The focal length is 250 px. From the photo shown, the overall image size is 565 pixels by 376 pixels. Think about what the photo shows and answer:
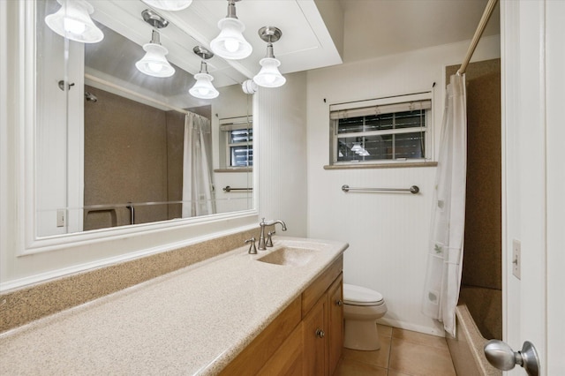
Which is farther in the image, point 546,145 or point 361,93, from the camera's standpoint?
point 361,93

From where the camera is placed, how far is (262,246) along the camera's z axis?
4.99 feet

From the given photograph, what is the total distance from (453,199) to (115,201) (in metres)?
2.05

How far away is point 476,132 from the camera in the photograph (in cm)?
205

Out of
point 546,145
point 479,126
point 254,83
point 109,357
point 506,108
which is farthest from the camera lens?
point 479,126

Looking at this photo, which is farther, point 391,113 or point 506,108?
point 391,113

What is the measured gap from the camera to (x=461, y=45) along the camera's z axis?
6.89 ft

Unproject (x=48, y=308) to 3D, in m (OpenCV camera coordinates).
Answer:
(-0.64, 0.33, 0.69)

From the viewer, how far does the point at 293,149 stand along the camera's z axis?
2.33 metres

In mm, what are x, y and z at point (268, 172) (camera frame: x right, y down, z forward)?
(-105, -118, 1913)

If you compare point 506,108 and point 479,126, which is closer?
point 506,108

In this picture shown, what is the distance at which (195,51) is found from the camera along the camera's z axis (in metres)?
1.30

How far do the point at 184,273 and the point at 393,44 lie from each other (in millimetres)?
2375

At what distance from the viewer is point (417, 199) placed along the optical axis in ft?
7.28

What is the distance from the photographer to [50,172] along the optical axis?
751 millimetres

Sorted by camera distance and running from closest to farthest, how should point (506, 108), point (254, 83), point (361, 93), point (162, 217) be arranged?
point (506, 108) < point (162, 217) < point (254, 83) < point (361, 93)

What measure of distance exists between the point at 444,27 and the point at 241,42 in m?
1.69

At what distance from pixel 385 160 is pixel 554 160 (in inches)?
80.9

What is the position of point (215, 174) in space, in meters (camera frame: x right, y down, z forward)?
(-0.40, -0.08, 1.50)

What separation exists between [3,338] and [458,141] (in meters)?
2.40

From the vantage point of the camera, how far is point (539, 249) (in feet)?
1.52

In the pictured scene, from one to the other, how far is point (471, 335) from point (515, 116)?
1.31 meters

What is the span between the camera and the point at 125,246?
92 centimetres
